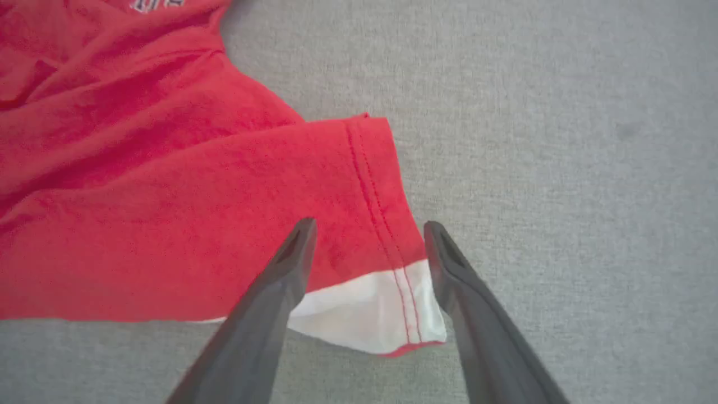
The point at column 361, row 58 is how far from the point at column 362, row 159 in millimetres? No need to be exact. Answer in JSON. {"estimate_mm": 76}
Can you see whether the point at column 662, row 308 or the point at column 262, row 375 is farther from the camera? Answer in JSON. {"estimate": "point at column 662, row 308"}
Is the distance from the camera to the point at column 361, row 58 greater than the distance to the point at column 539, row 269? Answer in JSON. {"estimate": true}
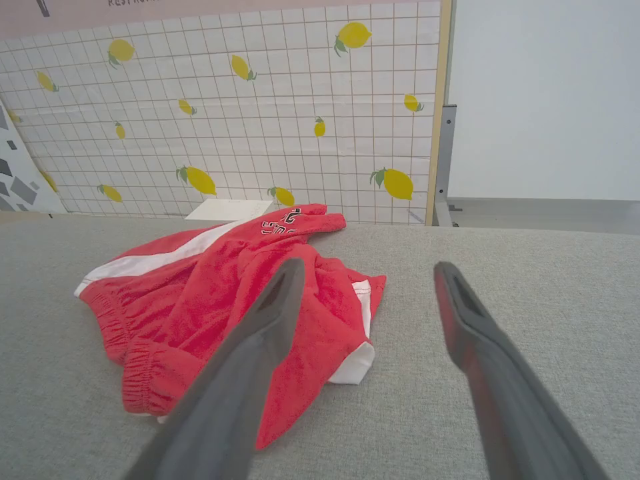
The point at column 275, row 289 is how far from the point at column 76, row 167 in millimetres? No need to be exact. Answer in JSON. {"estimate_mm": 1299}
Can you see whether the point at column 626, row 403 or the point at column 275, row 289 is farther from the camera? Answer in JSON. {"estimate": "point at column 626, row 403"}
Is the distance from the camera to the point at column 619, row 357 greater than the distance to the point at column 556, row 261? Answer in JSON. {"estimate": false}
